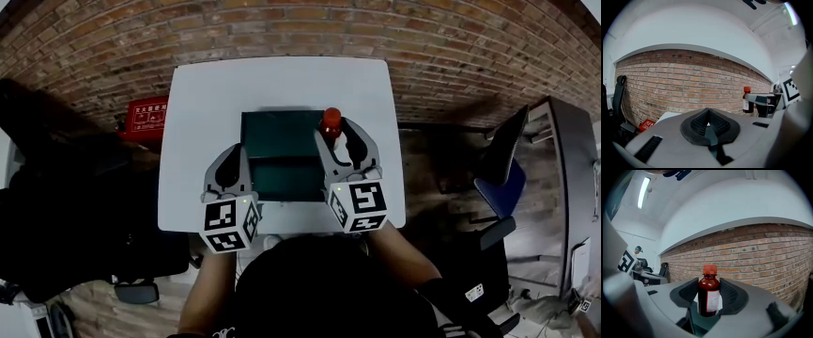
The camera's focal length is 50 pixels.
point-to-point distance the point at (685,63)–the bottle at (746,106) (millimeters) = 585
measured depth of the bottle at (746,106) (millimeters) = 147
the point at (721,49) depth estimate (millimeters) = 415
